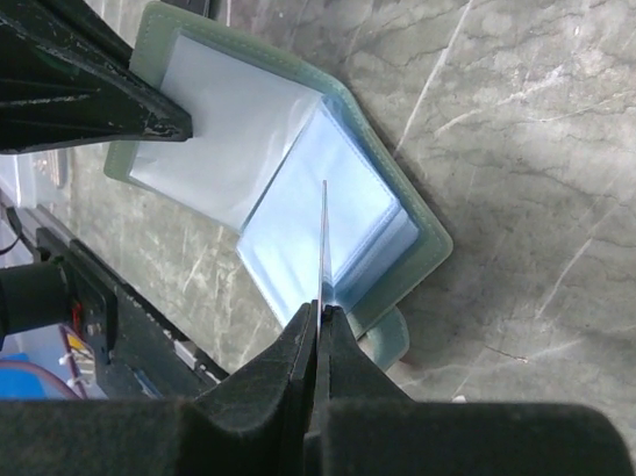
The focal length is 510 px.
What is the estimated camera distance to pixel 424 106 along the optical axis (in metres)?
0.18

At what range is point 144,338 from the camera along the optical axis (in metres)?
0.41

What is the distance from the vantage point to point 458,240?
17.6cm

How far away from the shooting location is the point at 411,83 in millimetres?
183

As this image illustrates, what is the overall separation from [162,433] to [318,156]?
17.9cm

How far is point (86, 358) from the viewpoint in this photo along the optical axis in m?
0.53

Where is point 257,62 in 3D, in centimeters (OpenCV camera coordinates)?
(-2.3, -6.8, 19.9)

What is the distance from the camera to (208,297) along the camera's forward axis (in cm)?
31.9

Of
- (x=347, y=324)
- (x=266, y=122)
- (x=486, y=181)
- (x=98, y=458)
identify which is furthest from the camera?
(x=266, y=122)

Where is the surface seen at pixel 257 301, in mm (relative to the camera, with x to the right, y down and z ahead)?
(-33, 35, 279)

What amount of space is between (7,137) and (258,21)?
12.0cm

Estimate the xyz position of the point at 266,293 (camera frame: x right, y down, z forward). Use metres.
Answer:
(-0.024, 0.026, 0.242)

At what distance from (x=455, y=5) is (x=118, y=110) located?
0.13 meters

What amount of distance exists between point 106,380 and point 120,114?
0.35 m

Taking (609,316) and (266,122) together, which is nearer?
(609,316)

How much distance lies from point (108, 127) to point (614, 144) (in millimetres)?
184

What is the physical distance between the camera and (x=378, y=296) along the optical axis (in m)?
0.20

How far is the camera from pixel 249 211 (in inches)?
9.76

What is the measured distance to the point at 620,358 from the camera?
0.461 ft

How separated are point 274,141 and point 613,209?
0.14 metres

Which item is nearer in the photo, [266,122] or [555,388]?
[555,388]

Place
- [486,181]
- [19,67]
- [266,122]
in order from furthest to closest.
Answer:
[266,122], [19,67], [486,181]

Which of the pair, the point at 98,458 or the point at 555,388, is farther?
the point at 555,388
